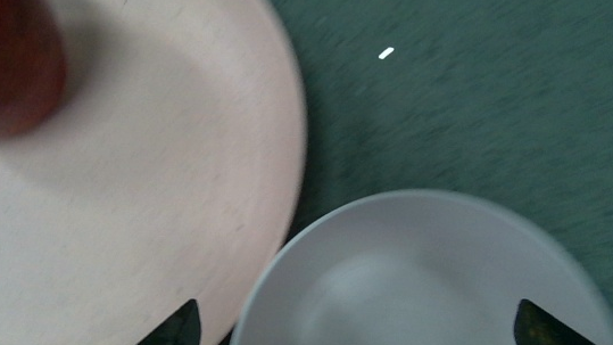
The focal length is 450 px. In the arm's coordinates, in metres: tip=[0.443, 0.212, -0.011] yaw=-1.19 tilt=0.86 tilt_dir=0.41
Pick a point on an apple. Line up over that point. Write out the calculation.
Apple: at (7, 59)
Spot straight below the gripper: (338, 336)
Gap right in the picture ≈ -0.123 m
Gap up in the picture ≈ 0.093 m
Picture right, in the arm's axes = (cos(yaw), sin(yaw)) = (cos(-1.19), sin(-1.19)) = (0.372, -0.928)
Picture up, in the arm's axes = (-sin(yaw), cos(yaw)) = (0.928, 0.372)
Move = gap right * picture right + gap up * picture up = -0.123 * (0.372, -0.928) + 0.093 * (0.928, 0.372) = (0.041, 0.149) m
New position = tip + move = (0.443, 0.212) + (0.041, 0.149) = (0.484, 0.361) m
Length of the move = sqrt(0.041^2 + 0.149^2) = 0.155 m
Lined up to begin with (within 0.02 m)? 0.155 >= 0.02, so no
